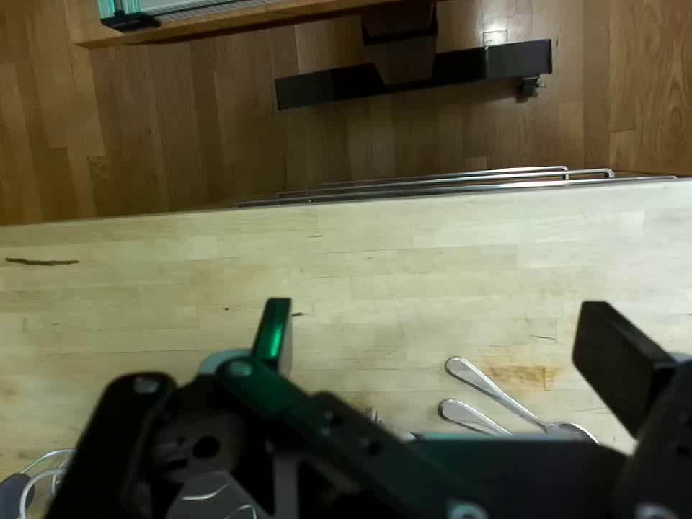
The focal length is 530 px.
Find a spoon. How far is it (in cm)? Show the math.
Position in the image: (454, 409)
Edges: (439, 405), (509, 431)
Apparent size = √((509 − 439)² + (431 − 405)²) = 75 px
Actual size ≈ 7.0 cm
Depth = focal length × actual size ÷ apparent size = 530 × 7.0 ÷ 75 = 49.5 cm
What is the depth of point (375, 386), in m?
0.52
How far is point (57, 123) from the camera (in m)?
1.48
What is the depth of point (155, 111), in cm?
142.0
